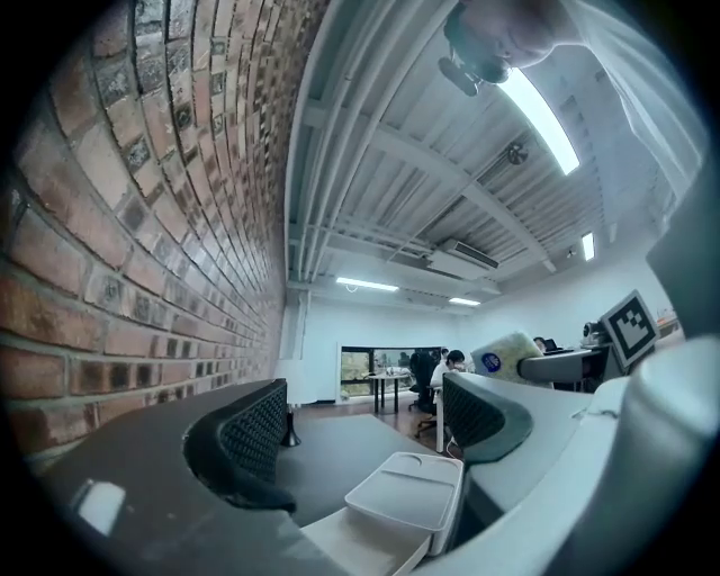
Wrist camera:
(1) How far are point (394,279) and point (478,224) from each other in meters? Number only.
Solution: 1.89
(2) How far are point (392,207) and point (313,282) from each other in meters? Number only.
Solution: 2.05
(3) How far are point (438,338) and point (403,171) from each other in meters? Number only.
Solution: 4.16
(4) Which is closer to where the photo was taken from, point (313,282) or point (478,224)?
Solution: point (478,224)
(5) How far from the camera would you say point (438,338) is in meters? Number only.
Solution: 4.38
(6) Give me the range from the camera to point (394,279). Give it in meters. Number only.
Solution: 3.51
